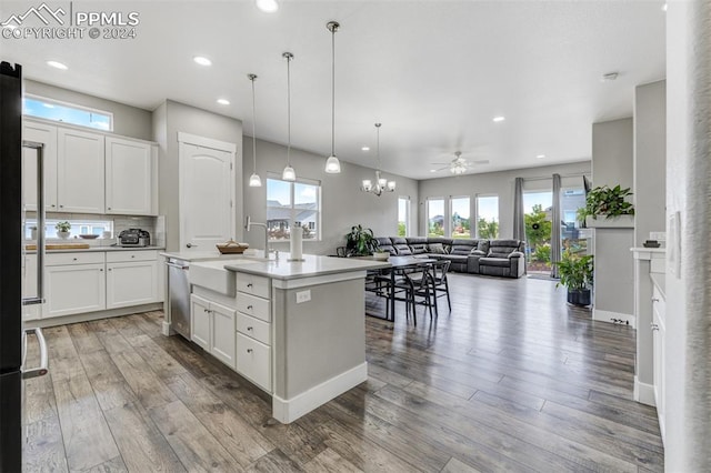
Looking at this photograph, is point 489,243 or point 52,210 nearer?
point 52,210

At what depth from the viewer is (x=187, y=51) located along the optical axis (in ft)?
10.3

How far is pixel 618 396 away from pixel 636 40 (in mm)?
3099

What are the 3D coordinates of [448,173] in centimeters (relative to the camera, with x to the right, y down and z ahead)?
(288, -195, 952)

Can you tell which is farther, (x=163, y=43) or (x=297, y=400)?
(x=163, y=43)

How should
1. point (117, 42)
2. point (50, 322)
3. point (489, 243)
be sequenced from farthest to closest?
point (489, 243) > point (50, 322) > point (117, 42)

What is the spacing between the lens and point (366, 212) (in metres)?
8.87

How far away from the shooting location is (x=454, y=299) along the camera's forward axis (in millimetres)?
5473

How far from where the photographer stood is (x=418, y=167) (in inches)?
342

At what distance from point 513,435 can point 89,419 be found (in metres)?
2.71

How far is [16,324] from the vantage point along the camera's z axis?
0.93 metres

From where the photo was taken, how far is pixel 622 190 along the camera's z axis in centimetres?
425

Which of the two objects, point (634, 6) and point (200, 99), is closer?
point (634, 6)

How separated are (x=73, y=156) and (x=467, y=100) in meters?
5.24

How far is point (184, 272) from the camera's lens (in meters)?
3.16

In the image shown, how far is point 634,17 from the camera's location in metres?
2.51

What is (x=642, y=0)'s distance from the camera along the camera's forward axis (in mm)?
2326

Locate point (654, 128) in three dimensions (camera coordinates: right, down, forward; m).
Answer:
(3.25, -1.17, 3.33)

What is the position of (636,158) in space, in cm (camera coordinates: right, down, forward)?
(312, -87, 341)

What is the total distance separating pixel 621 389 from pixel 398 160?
643 centimetres

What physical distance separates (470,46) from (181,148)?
4.00 metres

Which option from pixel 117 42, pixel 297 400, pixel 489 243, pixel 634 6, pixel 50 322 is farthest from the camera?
pixel 489 243

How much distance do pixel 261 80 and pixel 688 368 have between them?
420 cm
